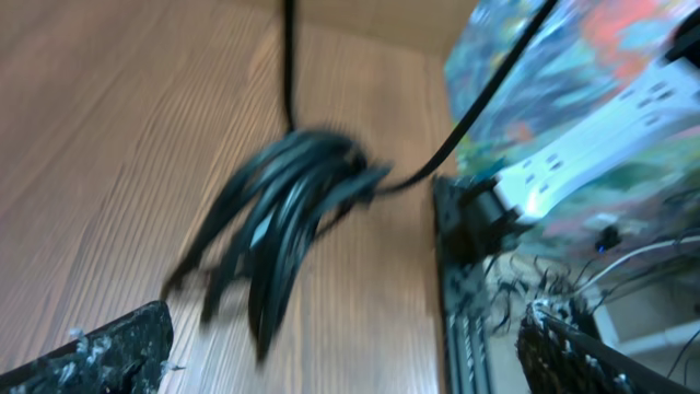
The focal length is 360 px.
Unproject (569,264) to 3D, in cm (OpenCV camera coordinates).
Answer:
(110.7, 33.8, 179.3)

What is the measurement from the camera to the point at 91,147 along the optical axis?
20.62 inches

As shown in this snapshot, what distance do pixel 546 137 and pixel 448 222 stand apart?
0.726m

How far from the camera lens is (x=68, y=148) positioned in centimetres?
51.4

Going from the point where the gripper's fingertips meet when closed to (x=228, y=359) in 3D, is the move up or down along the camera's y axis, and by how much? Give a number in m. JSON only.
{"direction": "down", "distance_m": 0.155}

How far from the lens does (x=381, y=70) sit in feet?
2.615

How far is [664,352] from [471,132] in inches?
50.79

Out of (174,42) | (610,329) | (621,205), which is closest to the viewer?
(174,42)

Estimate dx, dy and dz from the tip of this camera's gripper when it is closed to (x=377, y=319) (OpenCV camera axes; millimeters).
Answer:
(37, 131, 387)

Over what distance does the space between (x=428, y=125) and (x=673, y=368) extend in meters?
1.585

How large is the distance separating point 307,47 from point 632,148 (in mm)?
643

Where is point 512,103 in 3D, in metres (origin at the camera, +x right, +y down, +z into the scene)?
(0.457, -0.268, 1.005)

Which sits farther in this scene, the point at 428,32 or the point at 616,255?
the point at 616,255

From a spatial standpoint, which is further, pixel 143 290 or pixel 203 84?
pixel 203 84

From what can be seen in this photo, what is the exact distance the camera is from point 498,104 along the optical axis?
1.014m

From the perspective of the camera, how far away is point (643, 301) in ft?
5.321

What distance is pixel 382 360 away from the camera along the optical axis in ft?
1.489

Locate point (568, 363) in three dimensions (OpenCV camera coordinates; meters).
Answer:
(0.047, 0.036, 0.076)

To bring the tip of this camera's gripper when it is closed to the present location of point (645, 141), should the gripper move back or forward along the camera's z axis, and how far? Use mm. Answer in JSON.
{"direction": "forward", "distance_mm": 225}

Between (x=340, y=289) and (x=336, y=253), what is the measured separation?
0.055m

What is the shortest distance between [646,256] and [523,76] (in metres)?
1.223

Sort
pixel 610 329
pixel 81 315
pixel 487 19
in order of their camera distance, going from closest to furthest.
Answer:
pixel 81 315, pixel 487 19, pixel 610 329

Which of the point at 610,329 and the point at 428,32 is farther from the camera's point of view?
the point at 610,329

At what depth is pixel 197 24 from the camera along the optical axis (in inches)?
29.02

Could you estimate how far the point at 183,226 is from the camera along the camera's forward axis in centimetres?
49.0

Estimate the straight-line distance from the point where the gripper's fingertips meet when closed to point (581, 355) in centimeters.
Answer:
5.3

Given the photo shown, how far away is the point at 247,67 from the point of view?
0.700m
